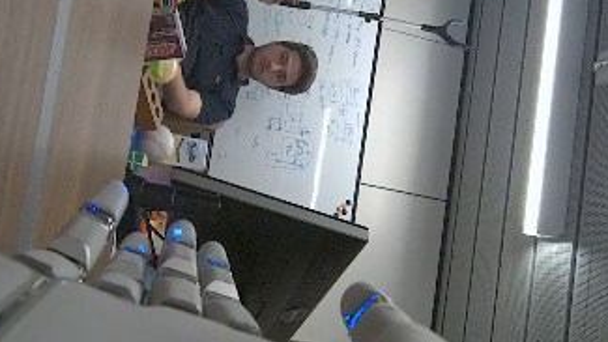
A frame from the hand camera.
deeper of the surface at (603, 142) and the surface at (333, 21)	the surface at (333, 21)
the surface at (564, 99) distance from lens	1.65 metres
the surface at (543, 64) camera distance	1.70 metres
